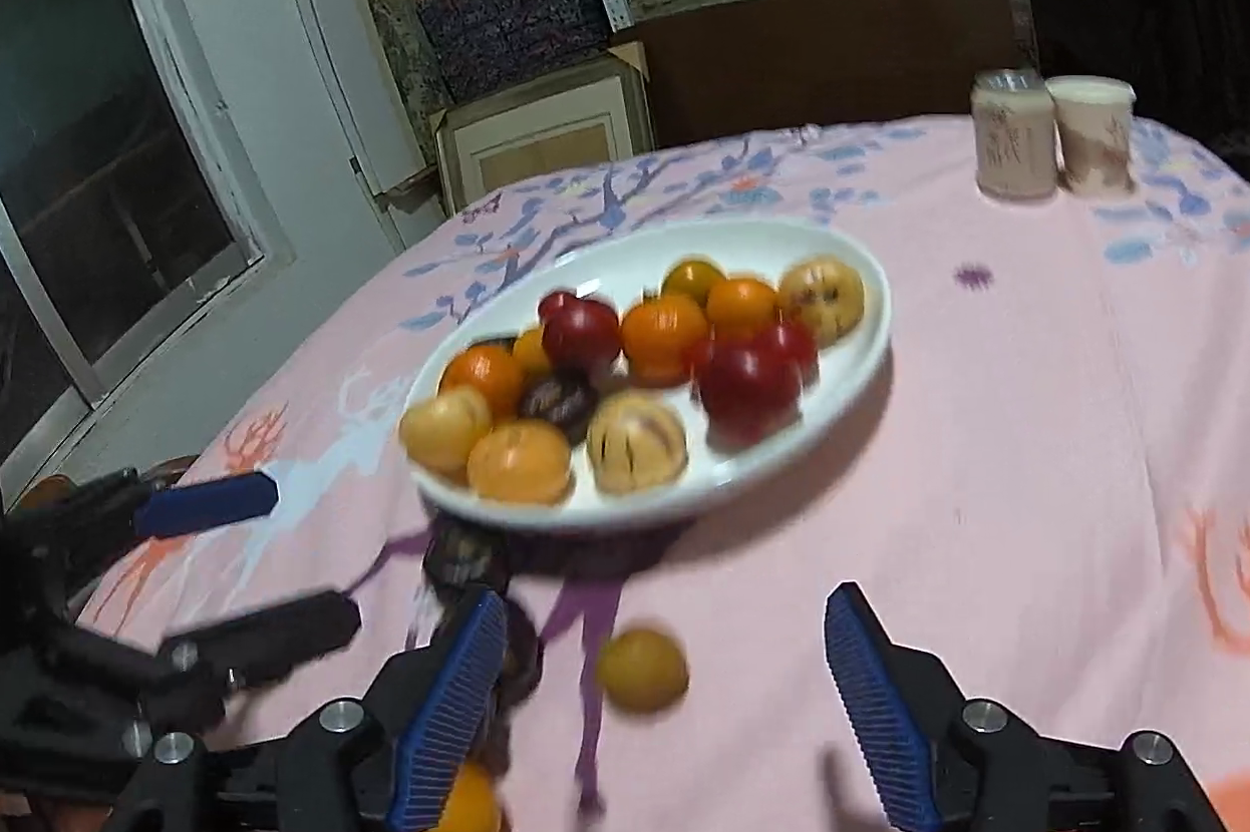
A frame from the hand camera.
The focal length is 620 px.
Please say whether the red cherry tomato at pixel (582, 331) is too wide for gripper fingers that open to 0.06m.
=> no
In camera terms, the target is the red cherry tomato at pixel (582, 331): what left/right, up/down and forward/back move should the white plate at pixel (621, 268) make to get there? (in metres)
=> left 0.008m, down 0.064m and back 0.120m
